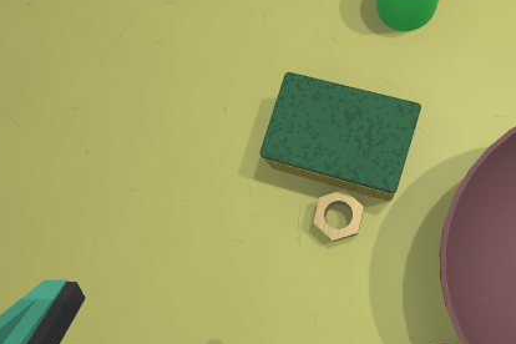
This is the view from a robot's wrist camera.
(1) Relative to where the hand is now, is the sponge seen at (x=340, y=135) left or right?
Solution: Right.
(2) Is the gripper pointing at the nut seen at (x=334, y=201) tightly enough, meaning within 0.04 metres? Write 1 for yes and 0 for no.
Solution: 0
(3) Is the spot at (x=424, y=257) left or right of the gripper, and by how much?
Solution: Right 0.080 metres.
